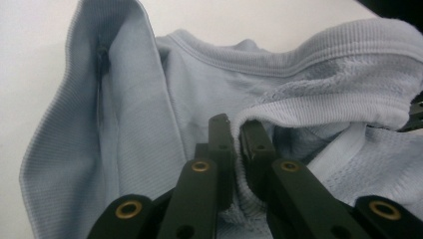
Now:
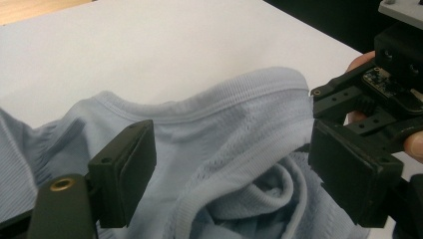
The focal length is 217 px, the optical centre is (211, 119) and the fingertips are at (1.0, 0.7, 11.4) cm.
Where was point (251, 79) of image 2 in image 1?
[363, 29]
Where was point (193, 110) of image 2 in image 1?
[289, 64]
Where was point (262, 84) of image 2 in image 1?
[377, 38]
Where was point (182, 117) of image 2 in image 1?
[274, 70]
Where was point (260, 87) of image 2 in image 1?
[372, 41]
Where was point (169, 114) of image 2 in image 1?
[258, 64]
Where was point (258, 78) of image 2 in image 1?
[374, 29]
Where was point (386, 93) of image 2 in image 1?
out of view
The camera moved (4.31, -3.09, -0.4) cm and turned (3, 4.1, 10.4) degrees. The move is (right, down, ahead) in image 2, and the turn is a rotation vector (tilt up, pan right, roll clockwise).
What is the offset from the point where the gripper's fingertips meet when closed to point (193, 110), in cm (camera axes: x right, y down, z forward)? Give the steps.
In image 1: (289, 64)
Lens distortion: small
With the camera's turn undone = (289, 64) rotated by (-3, -4.1, -10.4) degrees = (261, 66)
Parallax in x = 261 - 193 = 68 px
Pixels from centre = 261 - 211 = 50 px
Depth = (focal length × move right - pixels from centre × move ahead) / parallax = (217 × 4.31 - 50 × (-0.4)) / 68 = (935.27 - (-20)) / 68 = 955.27 / 68 = 14.0 cm
Right of the camera = (x - centre x) × depth / focal length = (193 - 211) × 14.0 / 217 = -1.2 cm
Down from the camera = (y - centre y) × depth / focal length = (110 - 119) × 14.0 / 217 = -0.6 cm
Offset = (right, down, depth) - fingertips = (-1.2, -0.6, 14.0) - (1.0, 0.7, 11.4) = (-2.2, -1.3, 2.6) cm
Would the fingertips close on that exact spot? no
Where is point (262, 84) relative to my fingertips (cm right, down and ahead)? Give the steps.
In image 1: (377, 38)
Lens distortion: small
With the camera's turn undone = (377, 38) rotated by (-3, -4.1, -10.4) degrees = (336, 29)
Parallax in x = 336 - 262 = 74 px
Pixels from centre = 336 - 211 = 125 px
Depth = (focal length × move right - pixels from centre × move ahead) / parallax = (217 × 4.31 - 125 × (-0.4)) / 74 = (935.27 - (-50)) / 74 = 985.27 / 74 = 13.3 cm
Right of the camera = (x - centre x) × depth / focal length = (262 - 211) × 13.3 / 217 = 3.1 cm
Down from the camera = (y - centre y) × depth / focal length = (84 - 119) × 13.3 / 217 = -2.1 cm
Offset = (right, down, depth) - fingertips = (3.1, -2.1, 13.3) - (1.0, 0.7, 11.4) = (2.1, -2.8, 1.9) cm
Would the fingertips close on that exact spot? no
